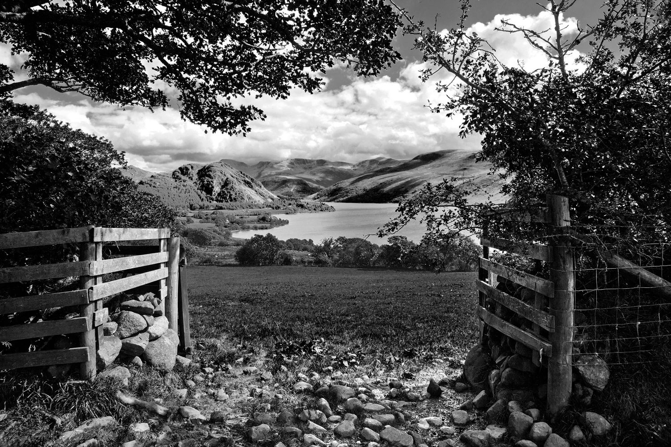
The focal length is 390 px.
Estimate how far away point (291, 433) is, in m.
5.555
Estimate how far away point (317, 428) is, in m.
5.832
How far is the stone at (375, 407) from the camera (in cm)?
657.8
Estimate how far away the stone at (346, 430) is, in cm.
580.1
